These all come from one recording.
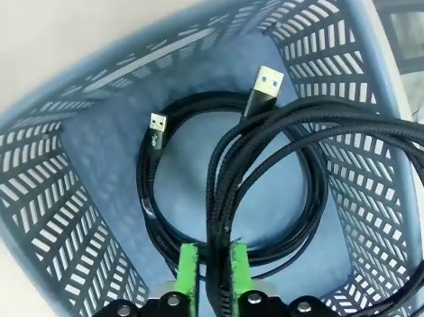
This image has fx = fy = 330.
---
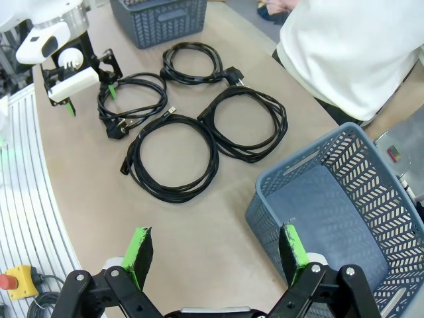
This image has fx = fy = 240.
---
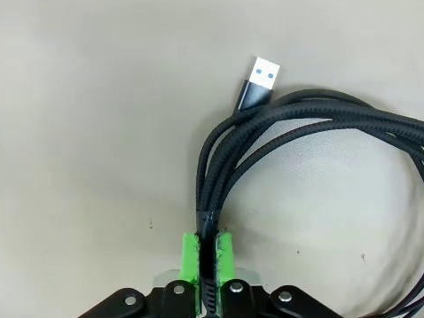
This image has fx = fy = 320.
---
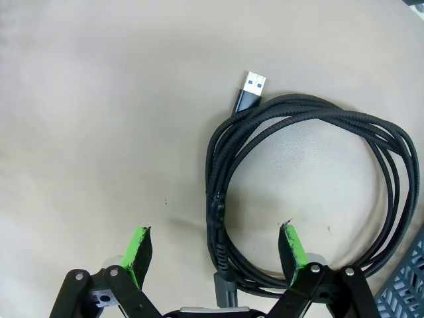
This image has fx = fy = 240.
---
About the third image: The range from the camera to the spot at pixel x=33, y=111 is 15 centimeters.
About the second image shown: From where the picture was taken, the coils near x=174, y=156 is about 44 centimeters away.
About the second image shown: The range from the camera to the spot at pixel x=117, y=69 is 41 centimeters.
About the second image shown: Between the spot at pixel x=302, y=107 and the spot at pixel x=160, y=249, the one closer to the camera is the spot at pixel x=160, y=249.
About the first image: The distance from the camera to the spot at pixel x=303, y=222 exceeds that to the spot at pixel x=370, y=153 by 10 centimeters.
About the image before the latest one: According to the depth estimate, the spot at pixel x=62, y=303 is 18 centimeters from the camera.
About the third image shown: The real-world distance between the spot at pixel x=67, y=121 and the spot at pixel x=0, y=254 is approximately 11 centimeters.
